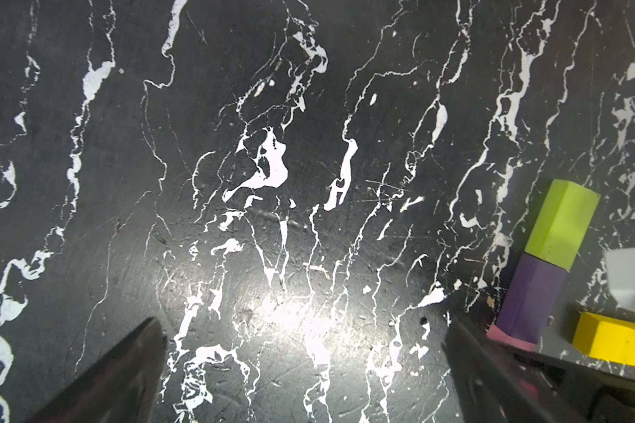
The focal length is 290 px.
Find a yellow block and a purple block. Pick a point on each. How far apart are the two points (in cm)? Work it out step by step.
Yellow block: pixel (612, 339), depth ≈ 23.5 cm
Purple block: pixel (537, 282), depth ≈ 22.2 cm
Offset in the image plane ≈ 8.6 cm
Depth offset = 23.5 - 22.2 = 1.3 cm
Distance = √(offset in the image plane² + depth offset²) = √(8.6² + 1.3²) = 8.7 cm
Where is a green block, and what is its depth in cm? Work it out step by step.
Location: (569, 205)
Edge pixels: (546, 261), (578, 185)
Size in the image = √((578 - 546)² + (261 - 185)²) = 82 px
True size ≈ 6.0 cm
Distance from the camera = focal length · true size / size in the image = 290 · 6.0 / 82 = 21.2 cm
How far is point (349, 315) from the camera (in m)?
0.223
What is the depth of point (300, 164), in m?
0.210
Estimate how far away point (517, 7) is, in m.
0.218
